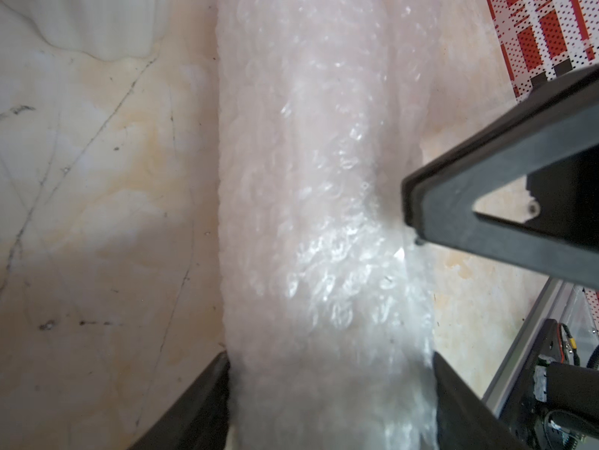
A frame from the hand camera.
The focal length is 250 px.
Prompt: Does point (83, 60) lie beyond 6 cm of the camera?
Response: Yes.

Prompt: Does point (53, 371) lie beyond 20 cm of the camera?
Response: No.

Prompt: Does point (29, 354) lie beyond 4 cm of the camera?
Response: Yes.

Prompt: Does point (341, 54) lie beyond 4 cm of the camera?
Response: Yes.

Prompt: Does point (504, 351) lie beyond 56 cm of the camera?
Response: No.

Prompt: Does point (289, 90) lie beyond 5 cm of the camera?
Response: Yes.

